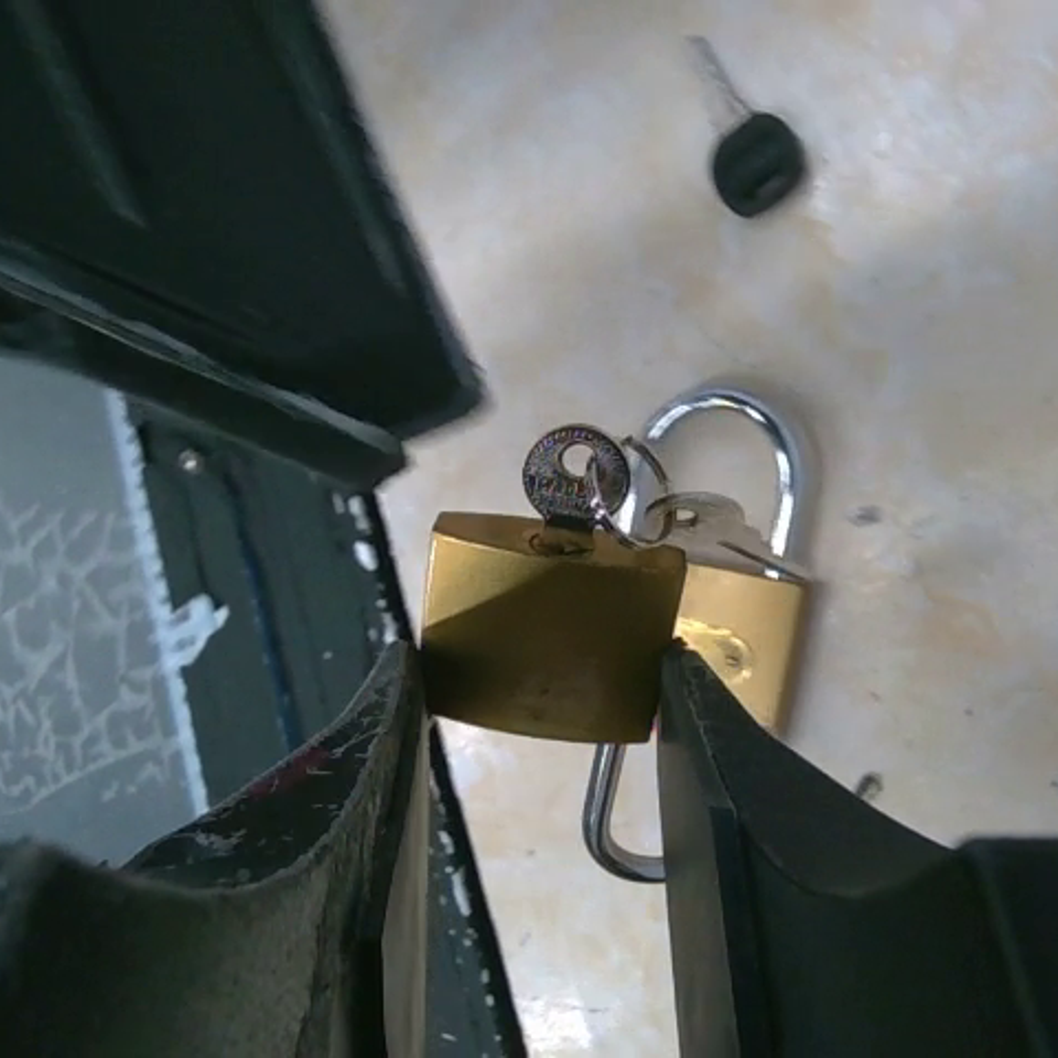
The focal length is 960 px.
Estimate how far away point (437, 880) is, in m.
0.334
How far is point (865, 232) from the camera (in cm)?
26.2
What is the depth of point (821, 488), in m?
0.268
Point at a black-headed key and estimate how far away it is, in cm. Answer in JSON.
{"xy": [759, 159], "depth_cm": 27.0}
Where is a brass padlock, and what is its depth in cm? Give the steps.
Position in the image: (549, 596)
Edge pixels: (536, 734), (574, 426)
Size in pixels = sqrt((574 - 536)**2 + (734 - 426)**2) = 310 px
Actual size ~ 4.6 cm
Depth = focal length * actual size / size in pixels = 960 * 4.6 / 310 = 14.2 cm
